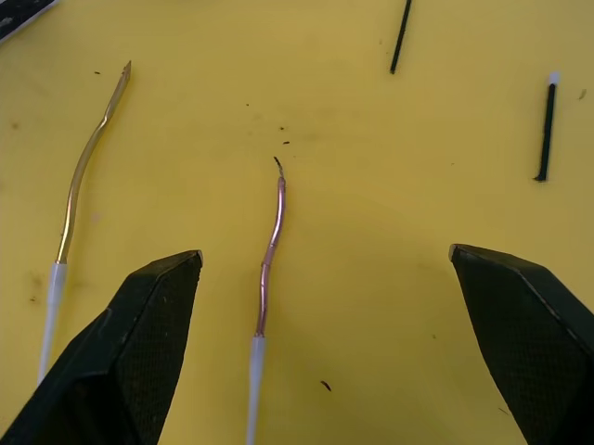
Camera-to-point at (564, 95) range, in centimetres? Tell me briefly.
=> That's 17.8 centimetres.
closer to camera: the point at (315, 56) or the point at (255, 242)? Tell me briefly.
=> Looks like the point at (255, 242).
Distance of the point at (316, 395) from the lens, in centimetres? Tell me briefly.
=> 13.1 centimetres, roughly.
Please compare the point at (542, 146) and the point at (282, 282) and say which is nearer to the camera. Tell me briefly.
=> The point at (282, 282), it seems.
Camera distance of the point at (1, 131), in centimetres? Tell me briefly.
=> Close to 15.5 centimetres.
